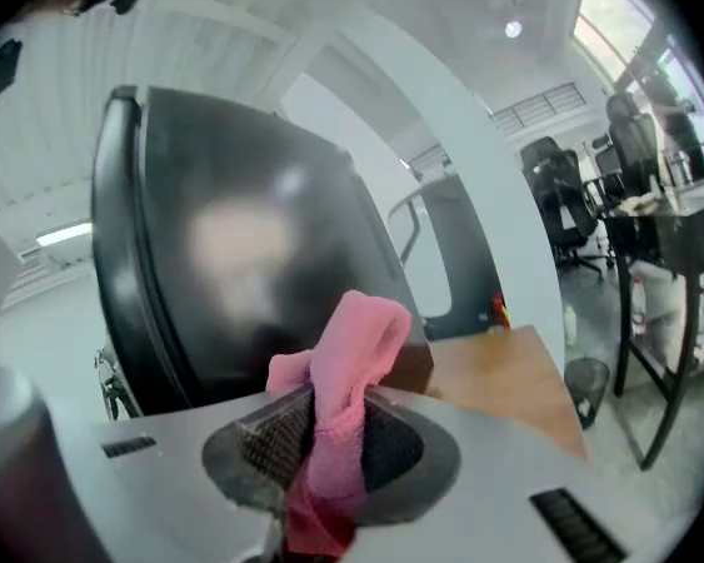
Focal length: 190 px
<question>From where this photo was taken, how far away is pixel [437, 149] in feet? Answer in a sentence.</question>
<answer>Pixel [437, 149] lies at roughly 16.7 feet from the camera.</answer>
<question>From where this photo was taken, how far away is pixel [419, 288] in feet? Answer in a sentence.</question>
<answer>Pixel [419, 288] lies at roughly 4.3 feet from the camera.</answer>
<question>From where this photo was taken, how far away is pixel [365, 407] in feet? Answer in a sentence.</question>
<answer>Pixel [365, 407] lies at roughly 0.3 feet from the camera.</answer>
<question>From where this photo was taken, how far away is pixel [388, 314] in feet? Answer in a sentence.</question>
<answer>Pixel [388, 314] lies at roughly 0.4 feet from the camera.</answer>
